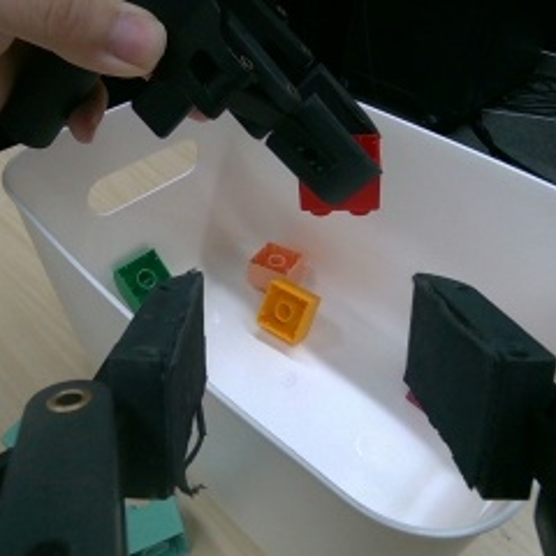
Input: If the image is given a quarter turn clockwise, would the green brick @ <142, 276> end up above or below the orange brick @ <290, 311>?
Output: Above
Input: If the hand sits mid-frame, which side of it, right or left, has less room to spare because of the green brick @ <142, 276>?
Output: Left
